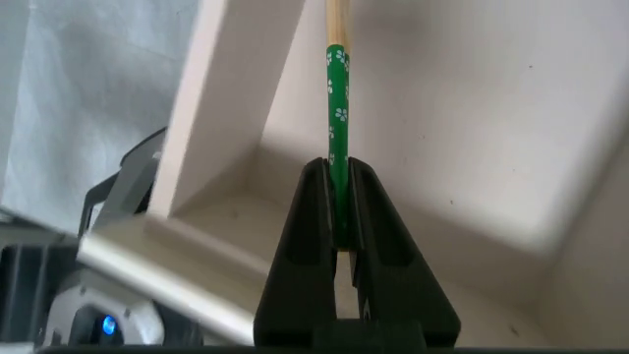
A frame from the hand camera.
> What's the camera depth reading for pixel x=459, y=278?
Approximately 0.336 m.
> Pick the nearer of pixel x=459, y=75 and pixel x=251, y=171.
Pixel x=459, y=75.
> Is pixel x=559, y=201 less than 0.2 m from the camera? Yes or no?
No.
> What depth would a depth sensor at the camera report for pixel x=252, y=210?
Approximately 0.323 m.
> Length of the straight line joining pixel x=459, y=278 and pixel x=40, y=77?
Approximately 1.076 m.
> How far does pixel x=40, y=77 lie from the point of view of this shot?
Approximately 0.851 m.
